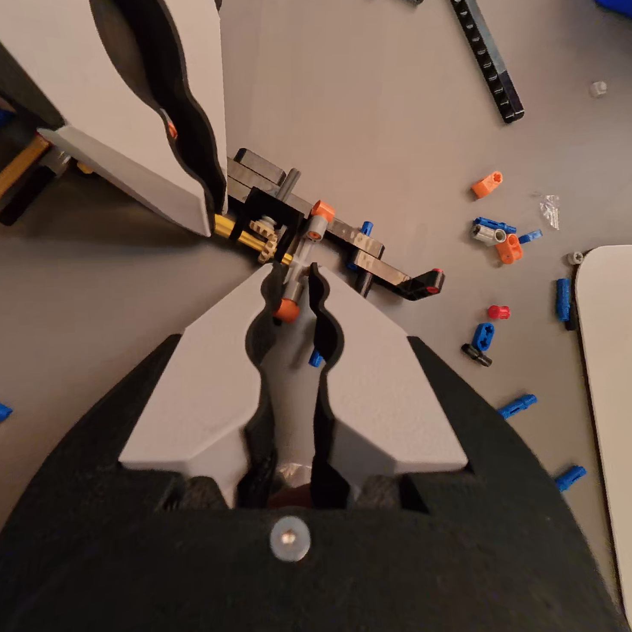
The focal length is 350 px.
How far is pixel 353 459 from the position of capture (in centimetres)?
7.2

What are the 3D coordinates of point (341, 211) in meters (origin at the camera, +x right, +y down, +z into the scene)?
(0.012, -0.052, 0.167)

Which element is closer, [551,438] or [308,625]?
[308,625]

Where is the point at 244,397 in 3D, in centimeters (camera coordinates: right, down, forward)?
(-1.6, 1.7, 7.5)

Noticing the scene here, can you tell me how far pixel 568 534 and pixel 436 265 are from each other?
14.1cm

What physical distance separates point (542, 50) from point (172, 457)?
0.978 feet

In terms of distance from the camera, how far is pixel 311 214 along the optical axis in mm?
149

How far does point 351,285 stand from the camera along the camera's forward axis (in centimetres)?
16.6

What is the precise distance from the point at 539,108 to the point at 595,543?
0.251 metres

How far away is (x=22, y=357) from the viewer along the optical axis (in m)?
0.120

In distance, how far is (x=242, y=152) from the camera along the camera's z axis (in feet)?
0.479

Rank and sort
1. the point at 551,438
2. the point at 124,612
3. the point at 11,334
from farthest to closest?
the point at 551,438 → the point at 11,334 → the point at 124,612

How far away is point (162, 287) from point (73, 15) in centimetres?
8.8

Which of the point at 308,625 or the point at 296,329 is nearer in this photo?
the point at 308,625

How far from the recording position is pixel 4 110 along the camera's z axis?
0.386 feet

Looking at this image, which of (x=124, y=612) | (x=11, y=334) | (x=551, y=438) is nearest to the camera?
(x=124, y=612)

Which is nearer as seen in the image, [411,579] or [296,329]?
[411,579]

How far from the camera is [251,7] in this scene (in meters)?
0.156

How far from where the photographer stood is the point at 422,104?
186mm

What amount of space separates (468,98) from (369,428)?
0.207 meters

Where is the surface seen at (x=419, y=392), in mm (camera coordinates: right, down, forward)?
(23, 17, 80)

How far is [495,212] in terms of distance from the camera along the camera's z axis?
198mm

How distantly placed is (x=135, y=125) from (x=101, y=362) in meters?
0.087
